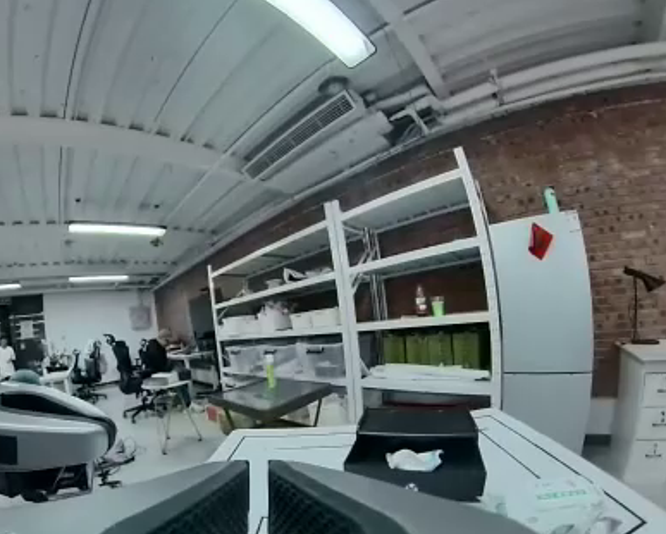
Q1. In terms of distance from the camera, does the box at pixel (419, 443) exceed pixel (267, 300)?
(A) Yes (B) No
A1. (B) No

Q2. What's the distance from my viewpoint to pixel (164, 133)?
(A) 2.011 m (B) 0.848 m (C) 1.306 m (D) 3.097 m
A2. (A) 2.011 m

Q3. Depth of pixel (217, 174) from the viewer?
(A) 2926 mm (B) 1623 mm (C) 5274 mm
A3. (A) 2926 mm

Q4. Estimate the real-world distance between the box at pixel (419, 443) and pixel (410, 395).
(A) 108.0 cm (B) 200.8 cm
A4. (B) 200.8 cm

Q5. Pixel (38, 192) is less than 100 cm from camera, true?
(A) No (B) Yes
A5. (A) No

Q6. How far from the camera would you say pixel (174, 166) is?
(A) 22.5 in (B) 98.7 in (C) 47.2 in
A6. (B) 98.7 in

